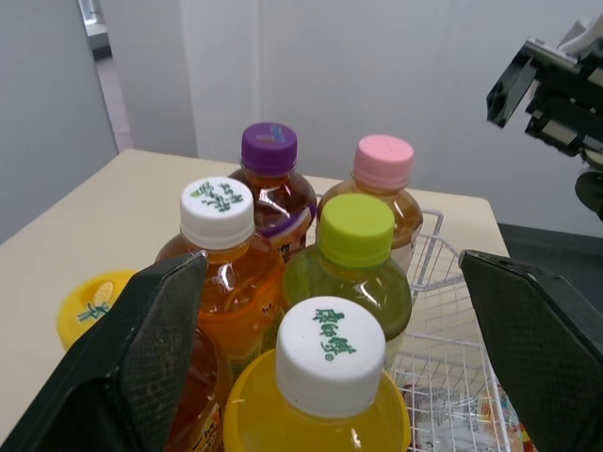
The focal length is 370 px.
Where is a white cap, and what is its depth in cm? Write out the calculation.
Pixel: (327, 377)
Endpoints: (325, 417), (335, 296)
Size in the image = √((335 − 325)² + (417 − 296)²) = 121 px
Physical size ≈ 3.0 cm
Depth = focal length × physical size ÷ size in the image = 370 × 3.0 ÷ 121 = 9.2 cm
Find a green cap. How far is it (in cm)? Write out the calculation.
Pixel: (356, 221)
Endpoints: (320, 226), (392, 236)
Size in the image = √((392 − 320)² + (236 − 226)²) = 73 px
Physical size ≈ 2.8 cm
Depth = focal length × physical size ÷ size in the image = 370 × 2.8 ÷ 73 = 14.2 cm
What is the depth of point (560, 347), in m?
0.064
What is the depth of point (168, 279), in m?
0.076
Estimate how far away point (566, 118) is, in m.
0.218
